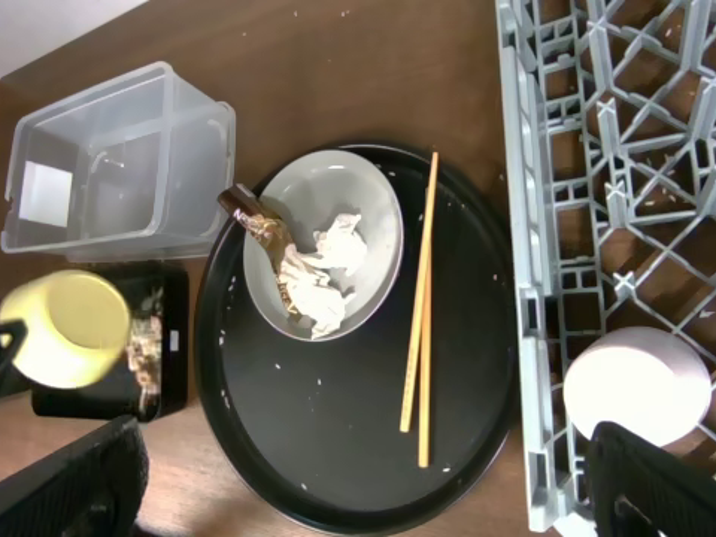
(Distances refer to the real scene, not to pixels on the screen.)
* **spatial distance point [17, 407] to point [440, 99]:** 77 cm
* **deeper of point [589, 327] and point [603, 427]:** point [589, 327]
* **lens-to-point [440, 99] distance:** 45 cm
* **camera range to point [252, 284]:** 51 cm
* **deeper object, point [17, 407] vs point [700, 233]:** point [17, 407]
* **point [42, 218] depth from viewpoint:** 67 cm
